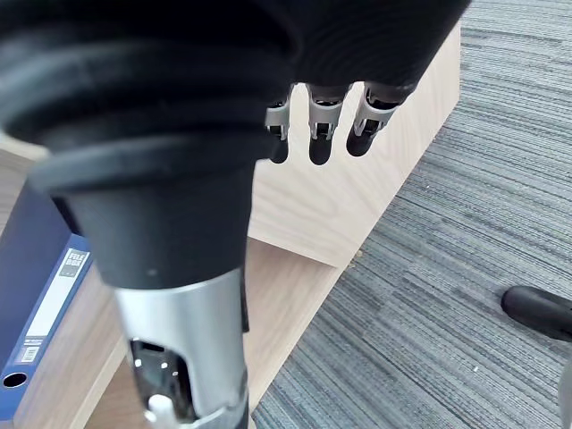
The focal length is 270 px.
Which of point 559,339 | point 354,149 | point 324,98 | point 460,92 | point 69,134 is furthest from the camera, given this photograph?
point 460,92

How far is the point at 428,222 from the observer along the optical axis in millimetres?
585

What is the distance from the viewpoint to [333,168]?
371mm

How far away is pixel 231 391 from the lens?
0.072 m

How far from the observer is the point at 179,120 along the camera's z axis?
4.6cm

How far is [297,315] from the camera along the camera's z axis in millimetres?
622

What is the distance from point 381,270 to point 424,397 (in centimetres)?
25.1

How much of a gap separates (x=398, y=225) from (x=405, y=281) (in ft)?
0.409

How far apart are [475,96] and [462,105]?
2.9cm

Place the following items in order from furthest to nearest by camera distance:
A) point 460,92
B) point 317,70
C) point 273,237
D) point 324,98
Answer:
point 460,92
point 273,237
point 324,98
point 317,70

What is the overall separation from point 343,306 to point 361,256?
125mm

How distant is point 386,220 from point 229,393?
62.5 centimetres

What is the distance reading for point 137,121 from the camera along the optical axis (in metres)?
0.045

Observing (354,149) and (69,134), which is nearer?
(69,134)

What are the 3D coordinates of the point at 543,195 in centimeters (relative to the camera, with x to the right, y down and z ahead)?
(49.7, -5.5, 49.3)

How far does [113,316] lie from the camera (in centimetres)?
29.7

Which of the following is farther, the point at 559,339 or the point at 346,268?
the point at 346,268

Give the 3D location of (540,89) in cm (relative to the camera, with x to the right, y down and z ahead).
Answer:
(53.4, -27.5, 53.1)

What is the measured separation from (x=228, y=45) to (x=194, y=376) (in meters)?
0.069

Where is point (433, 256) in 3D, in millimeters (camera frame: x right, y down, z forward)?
(328, 65, 564)

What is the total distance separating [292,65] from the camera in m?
0.061

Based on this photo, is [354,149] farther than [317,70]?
Yes

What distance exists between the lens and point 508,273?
0.495 m
